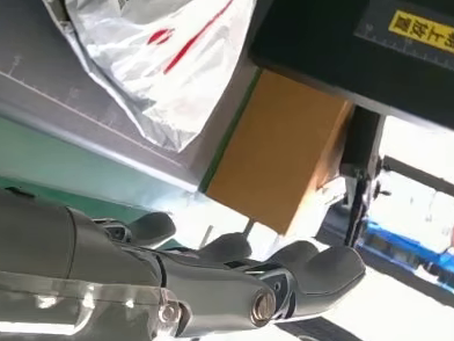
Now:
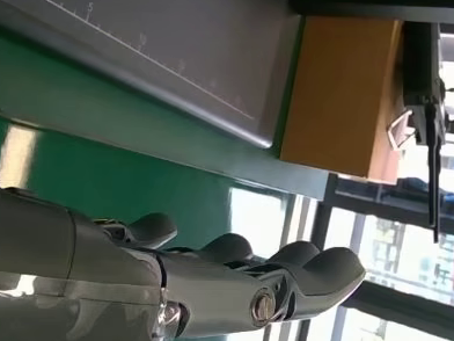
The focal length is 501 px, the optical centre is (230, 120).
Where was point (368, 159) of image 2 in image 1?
[292, 214]
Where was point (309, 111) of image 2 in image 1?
[245, 157]
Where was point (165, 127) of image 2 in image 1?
[84, 165]
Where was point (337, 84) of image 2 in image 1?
[279, 138]
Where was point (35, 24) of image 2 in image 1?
out of view
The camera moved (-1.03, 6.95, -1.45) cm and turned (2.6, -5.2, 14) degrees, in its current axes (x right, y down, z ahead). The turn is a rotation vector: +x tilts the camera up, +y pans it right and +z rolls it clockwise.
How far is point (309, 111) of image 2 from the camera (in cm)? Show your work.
Match in image 1: (245, 157)
Lens distortion: small
Corrected for the turn = (245, 157) rotated by (-2.6, 5.2, -14) degrees = (302, 170)
Parallax in y = 170 - 111 = 59 px
Pixels from centre = 170 - 120 = 50 px
Depth = (focal length × move down - pixels from centre × move ahead) / parallax = (501 × 6.95 - 50 × (-1.45)) / 59 = (3481.95 - (-72.5)) / 59 = 3554.45 / 59 = 60.2 cm
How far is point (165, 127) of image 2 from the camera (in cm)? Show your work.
Match in image 1: (84, 165)
Lens distortion: small
Corrected for the turn = (84, 165) rotated by (-2.6, 5.2, -14) degrees = (149, 215)
Parallax in y = 215 - 127 = 88 px
Pixels from centre = 215 - 120 = 95 px
Depth = (focal length × move down - pixels from centre × move ahead) / parallax = (501 × 6.95 - 95 × (-1.45)) / 88 = (3481.95 - (-137.75)) / 88 = 3619.7 / 88 = 41.1 cm
